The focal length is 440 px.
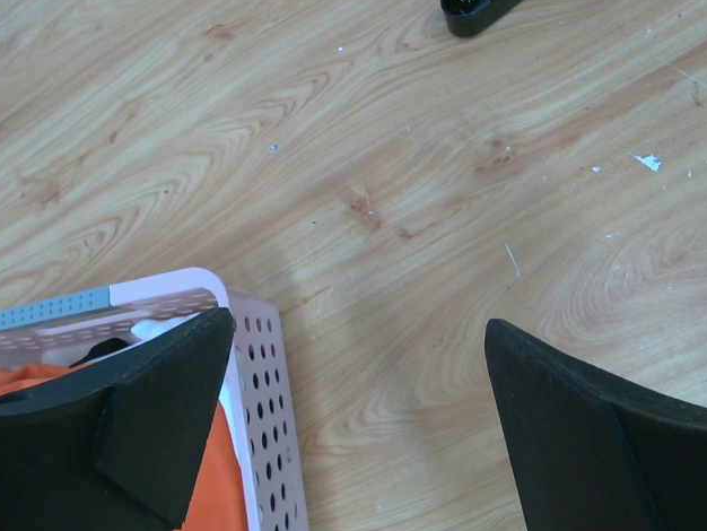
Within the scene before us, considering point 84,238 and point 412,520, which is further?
point 84,238

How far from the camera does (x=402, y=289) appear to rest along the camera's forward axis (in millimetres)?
271

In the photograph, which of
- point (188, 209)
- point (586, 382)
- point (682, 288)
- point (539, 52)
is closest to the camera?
point (586, 382)

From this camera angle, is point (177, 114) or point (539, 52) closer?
point (539, 52)

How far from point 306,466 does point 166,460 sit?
185mm

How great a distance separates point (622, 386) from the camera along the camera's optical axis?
0.288ft

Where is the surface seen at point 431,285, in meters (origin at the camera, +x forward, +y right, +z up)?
(0.267, 0.047, -0.012)

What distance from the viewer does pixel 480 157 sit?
0.887 ft

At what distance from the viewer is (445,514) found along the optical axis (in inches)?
9.72

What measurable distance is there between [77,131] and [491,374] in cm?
36.7

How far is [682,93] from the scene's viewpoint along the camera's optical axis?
248mm

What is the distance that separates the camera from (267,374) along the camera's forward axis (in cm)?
24.4

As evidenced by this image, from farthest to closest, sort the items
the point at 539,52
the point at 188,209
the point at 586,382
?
the point at 188,209 → the point at 539,52 → the point at 586,382

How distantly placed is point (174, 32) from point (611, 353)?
377 millimetres

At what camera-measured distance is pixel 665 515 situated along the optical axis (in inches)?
2.47

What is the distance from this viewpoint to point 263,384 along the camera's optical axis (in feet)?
0.769

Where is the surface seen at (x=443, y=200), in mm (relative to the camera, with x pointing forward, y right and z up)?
(272, 55, 40)

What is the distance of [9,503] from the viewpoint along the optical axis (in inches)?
2.40

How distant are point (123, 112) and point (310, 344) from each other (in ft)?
0.773

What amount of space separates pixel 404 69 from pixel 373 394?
0.690ft

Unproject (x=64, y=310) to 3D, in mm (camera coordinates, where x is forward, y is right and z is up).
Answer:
(228, -150, -23)

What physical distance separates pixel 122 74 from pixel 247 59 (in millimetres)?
109

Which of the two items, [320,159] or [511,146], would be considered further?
[320,159]
